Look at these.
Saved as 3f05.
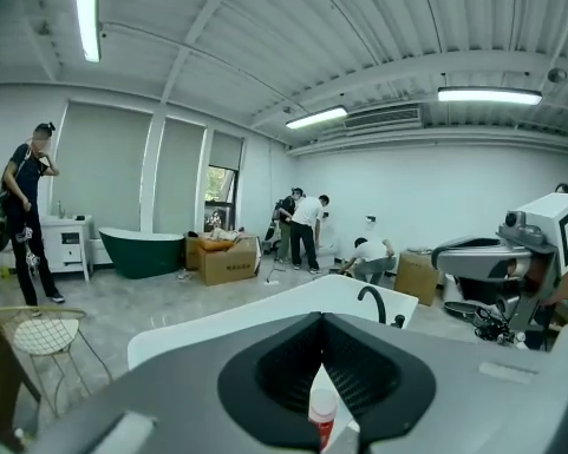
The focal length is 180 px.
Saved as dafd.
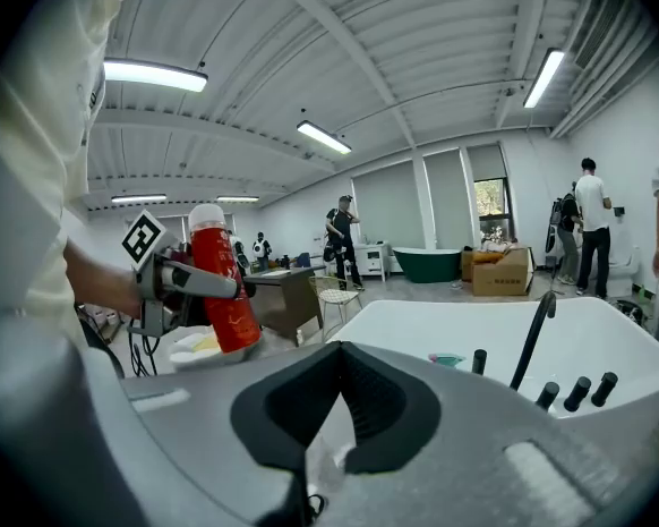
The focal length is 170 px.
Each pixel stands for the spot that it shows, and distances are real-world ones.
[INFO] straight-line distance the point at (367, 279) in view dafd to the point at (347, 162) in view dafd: 8.9 feet.
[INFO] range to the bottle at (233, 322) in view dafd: 0.6 feet.
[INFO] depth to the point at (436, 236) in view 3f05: 7.3 feet.
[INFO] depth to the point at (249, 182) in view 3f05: 12.4 feet.
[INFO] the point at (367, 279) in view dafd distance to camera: 12.2 feet.
